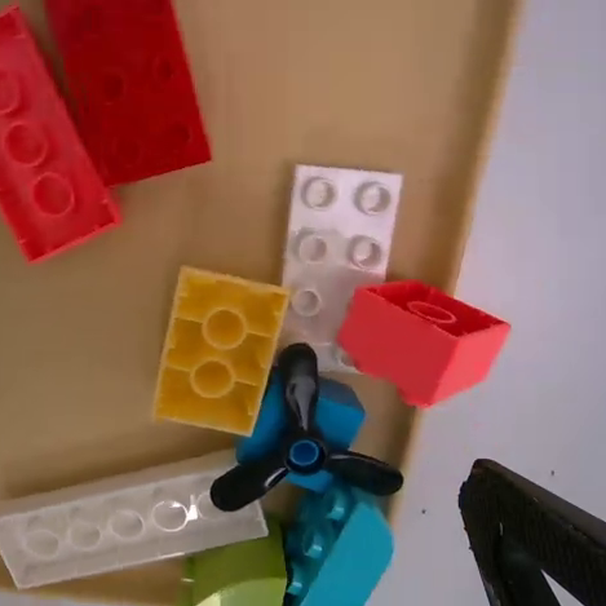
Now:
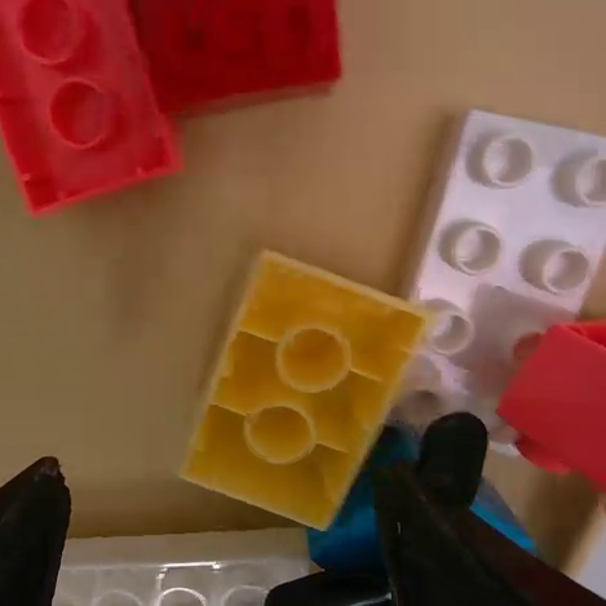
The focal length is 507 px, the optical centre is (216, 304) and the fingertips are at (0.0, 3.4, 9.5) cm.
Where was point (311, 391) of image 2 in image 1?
[226, 349]
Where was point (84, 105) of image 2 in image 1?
[54, 190]
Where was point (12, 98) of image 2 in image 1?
[7, 191]
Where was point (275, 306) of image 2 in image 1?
[196, 300]
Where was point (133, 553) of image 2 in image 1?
[132, 483]
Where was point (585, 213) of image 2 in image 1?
[374, 219]
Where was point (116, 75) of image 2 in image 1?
[72, 169]
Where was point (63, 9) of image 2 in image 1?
[33, 132]
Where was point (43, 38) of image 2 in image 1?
[23, 151]
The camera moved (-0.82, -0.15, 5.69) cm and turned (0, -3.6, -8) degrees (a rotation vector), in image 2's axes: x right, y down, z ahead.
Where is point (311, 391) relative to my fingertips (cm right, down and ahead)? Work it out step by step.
Same point in image 1: (226, 349)
Lens distortion: small
Corrected for the turn = (226, 349) rotated by (0, 3.6, 8) degrees = (251, 352)
Parallax in x = 251 − 311 = -60 px
Pixels from centre = 251 − 216 = 35 px
Depth = (focal length × move right − pixels from centre × move ahead) / parallax = (507 × (-0.82) − 35 × 5.69) / (-60) = (-415.74 − 199.15) / (-60) = -614.89 / (-60) = 10.2 cm
Right of the camera = (x − centre x) × depth / focal length = (311 − 216) × 10.2 / 507 = 1.9 cm
Down from the camera = (y − centre y) × depth / focal length = (391 − 304) × 10.2 / 507 = 1.8 cm
Offset = (right, down, depth) − fingertips = (1.9, 1.8, 10.2) − (0.0, 3.4, 9.5) = (1.9, -1.6, 0.7) cm
Between the fingers? maybe
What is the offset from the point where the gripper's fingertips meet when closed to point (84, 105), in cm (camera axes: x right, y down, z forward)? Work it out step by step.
Same point in image 1: (54, 190)
Lens distortion: small
Corrected for the turn = (54, 190) rotated by (0, 3.6, 8) degrees = (105, 173)
Parallax in y = 173 − 105 = 68 px
Pixels from centre = 173 − 304 = -131 px
Depth = (focal length × move down − pixels from centre × move ahead) / parallax = (507 × (-0.15) − (-131) × 5.69) / 68 = (-76.05 − (-745.39)) / 68 = 669.34 / 68 = 9.8 cm
Right of the camera = (x − centre x) × depth / focal length = (84 − 216) × 9.8 / 507 = -2.6 cm
Down from the camera = (y − centre y) × depth / focal length = (105 − 304) × 9.8 / 507 = -3.8 cm
Offset = (right, down, depth) − fingertips = (-2.6, -3.8, 9.8) − (0.0, 3.4, 9.5) = (-2.6, -7.2, 0.3) cm
Between the fingers? no
